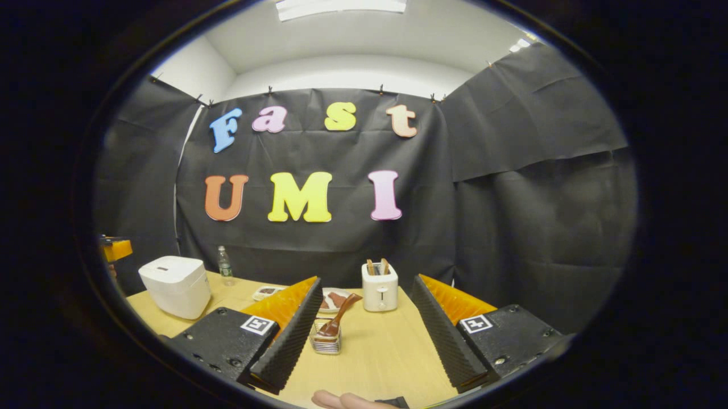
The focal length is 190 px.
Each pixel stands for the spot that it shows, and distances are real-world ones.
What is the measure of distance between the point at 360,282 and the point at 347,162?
2.560ft

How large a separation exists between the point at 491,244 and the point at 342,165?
0.935 metres

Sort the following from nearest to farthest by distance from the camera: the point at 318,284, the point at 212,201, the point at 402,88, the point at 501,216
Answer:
the point at 318,284
the point at 501,216
the point at 212,201
the point at 402,88

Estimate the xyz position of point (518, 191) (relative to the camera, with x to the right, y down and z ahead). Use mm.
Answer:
(657, -81, 571)

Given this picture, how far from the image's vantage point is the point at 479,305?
83 mm

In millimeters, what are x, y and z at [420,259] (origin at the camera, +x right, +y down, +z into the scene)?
(328, 342, 1013)

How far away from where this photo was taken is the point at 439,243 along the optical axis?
1.004m

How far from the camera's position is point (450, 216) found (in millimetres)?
1004

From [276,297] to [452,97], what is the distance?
55.56 inches

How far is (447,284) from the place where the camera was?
0.998 meters

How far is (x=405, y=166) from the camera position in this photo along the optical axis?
1.014m

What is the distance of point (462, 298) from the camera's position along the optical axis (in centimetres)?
9.6

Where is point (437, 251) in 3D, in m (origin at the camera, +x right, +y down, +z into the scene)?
(0.432, 0.294, 1.006)

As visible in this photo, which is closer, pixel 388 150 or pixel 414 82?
pixel 388 150

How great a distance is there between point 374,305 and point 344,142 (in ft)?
3.161

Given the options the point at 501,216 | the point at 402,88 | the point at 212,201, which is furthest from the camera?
the point at 402,88

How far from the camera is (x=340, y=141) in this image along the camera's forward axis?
1.013 metres

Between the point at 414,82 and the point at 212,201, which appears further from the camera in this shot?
the point at 414,82

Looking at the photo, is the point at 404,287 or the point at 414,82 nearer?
the point at 404,287

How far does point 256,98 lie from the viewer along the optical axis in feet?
2.979

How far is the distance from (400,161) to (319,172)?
46.5 cm

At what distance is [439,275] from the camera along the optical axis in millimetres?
1005

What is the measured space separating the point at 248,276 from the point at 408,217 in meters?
1.021
